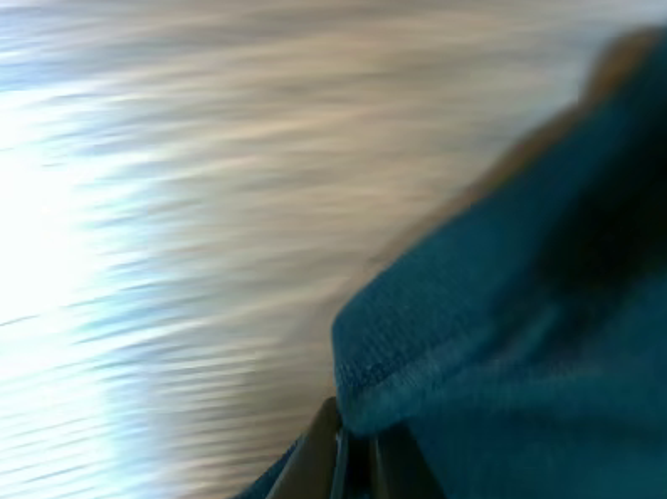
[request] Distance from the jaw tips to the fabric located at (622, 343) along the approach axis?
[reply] 1.5 centimetres
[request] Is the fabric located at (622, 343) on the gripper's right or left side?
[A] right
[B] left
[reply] [A] right
